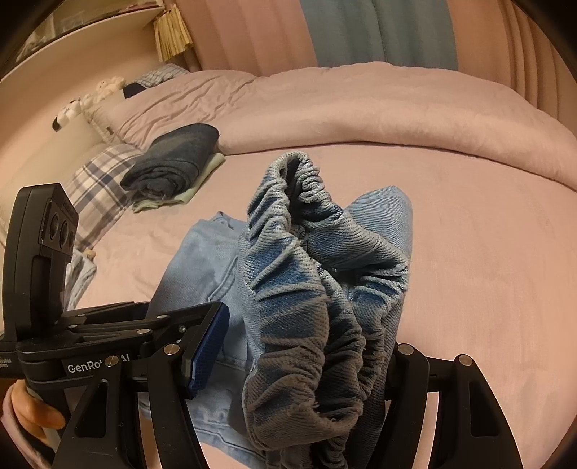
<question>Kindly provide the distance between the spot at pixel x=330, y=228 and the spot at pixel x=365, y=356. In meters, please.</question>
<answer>About 0.05 m apart.</answer>
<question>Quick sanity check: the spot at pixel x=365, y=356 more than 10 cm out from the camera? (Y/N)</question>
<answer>N</answer>
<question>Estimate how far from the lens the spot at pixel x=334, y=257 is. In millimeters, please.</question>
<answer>Maybe 89 mm.</answer>
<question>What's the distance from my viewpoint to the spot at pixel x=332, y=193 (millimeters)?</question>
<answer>The camera is 314 mm from the spot at pixel x=332, y=193.</answer>
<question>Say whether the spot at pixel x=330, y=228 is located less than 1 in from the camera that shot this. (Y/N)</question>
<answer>N</answer>
